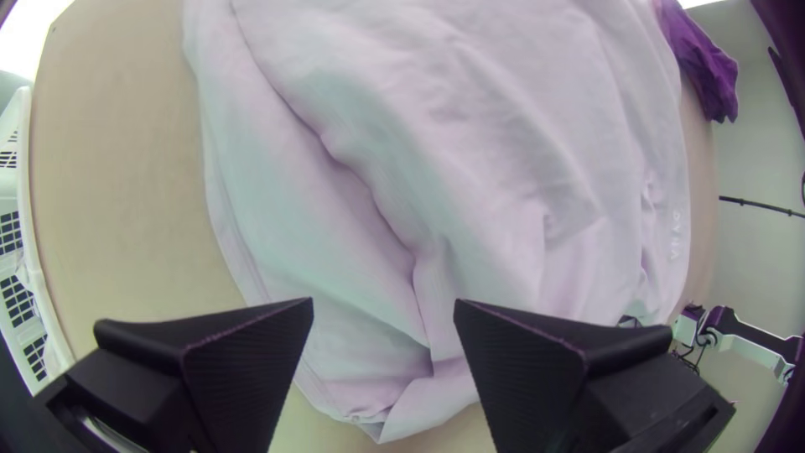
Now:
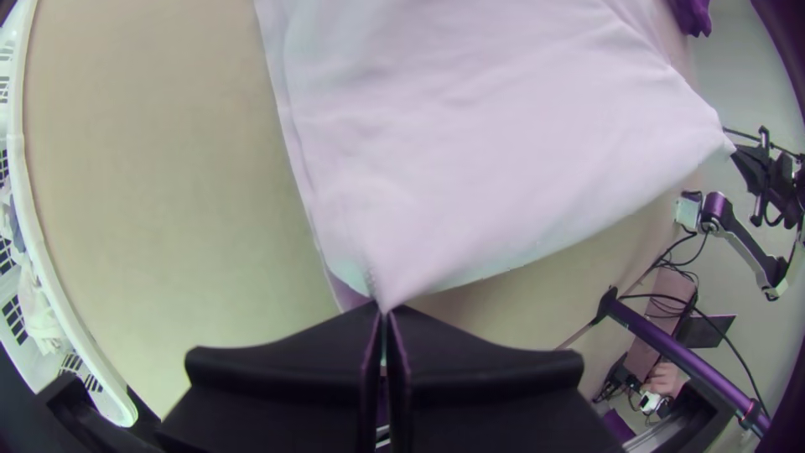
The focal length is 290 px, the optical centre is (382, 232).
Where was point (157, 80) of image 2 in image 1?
[143, 290]
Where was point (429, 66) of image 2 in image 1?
[371, 313]
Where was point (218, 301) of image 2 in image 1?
hidden
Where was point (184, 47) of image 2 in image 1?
[158, 268]
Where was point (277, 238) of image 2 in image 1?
hidden
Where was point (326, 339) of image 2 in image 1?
on the gripper
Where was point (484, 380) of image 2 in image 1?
on the gripper
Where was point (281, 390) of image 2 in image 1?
on the gripper
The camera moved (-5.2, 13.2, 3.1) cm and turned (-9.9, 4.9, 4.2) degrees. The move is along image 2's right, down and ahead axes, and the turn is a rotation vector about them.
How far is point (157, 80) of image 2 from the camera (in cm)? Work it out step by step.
Match in image 1: (143, 290)
Lens distortion: too large to triangulate
Depth by eye ≈ 12.7 cm
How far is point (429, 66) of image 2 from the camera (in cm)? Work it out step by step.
Match in image 1: (371, 313)
Lens distortion: too large to triangulate
Depth by eye ≈ 16.6 cm
